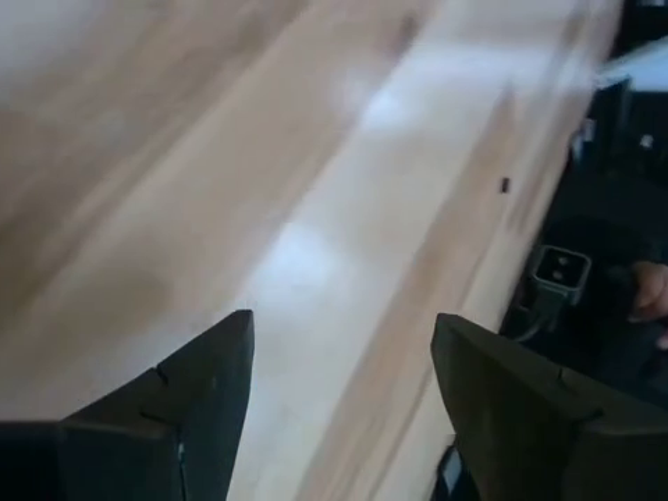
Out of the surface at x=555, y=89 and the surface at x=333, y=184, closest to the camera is the surface at x=333, y=184.
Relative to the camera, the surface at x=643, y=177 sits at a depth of 80.7 centimeters.
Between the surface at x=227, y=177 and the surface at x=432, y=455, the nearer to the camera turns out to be the surface at x=227, y=177.
